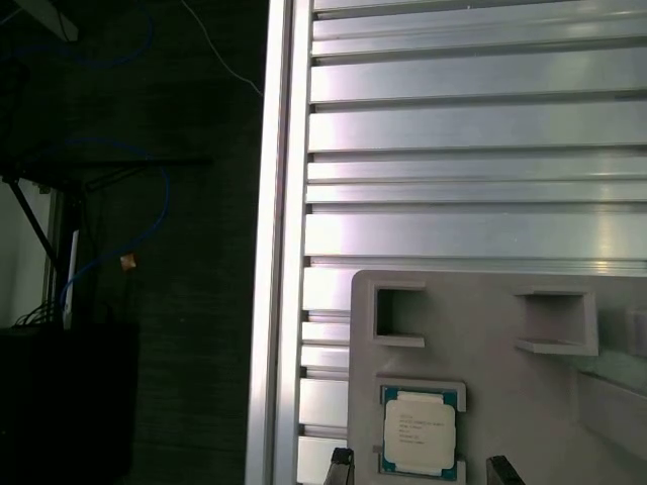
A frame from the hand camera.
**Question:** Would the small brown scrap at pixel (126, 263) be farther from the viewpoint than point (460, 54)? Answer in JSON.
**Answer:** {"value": true}

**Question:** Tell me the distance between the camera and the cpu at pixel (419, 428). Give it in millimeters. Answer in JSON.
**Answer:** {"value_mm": 245}

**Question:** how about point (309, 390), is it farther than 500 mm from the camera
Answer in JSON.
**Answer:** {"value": false}

